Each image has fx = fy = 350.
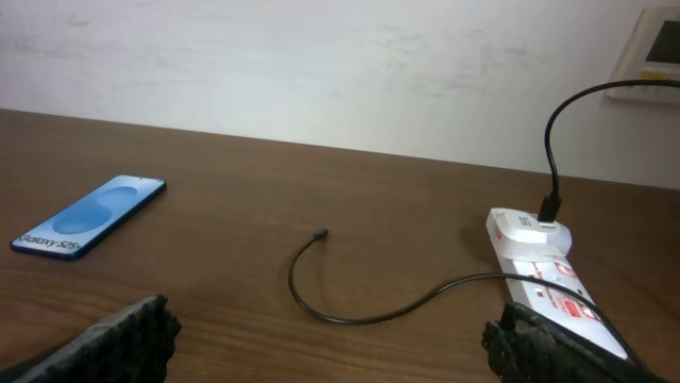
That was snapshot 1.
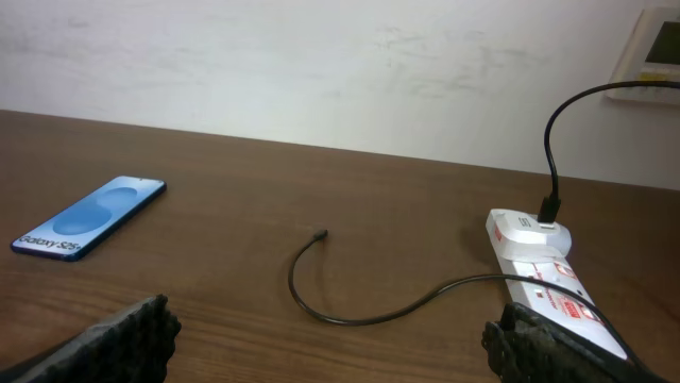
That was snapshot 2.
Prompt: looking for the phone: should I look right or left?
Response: left

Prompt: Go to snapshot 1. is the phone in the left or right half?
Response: left

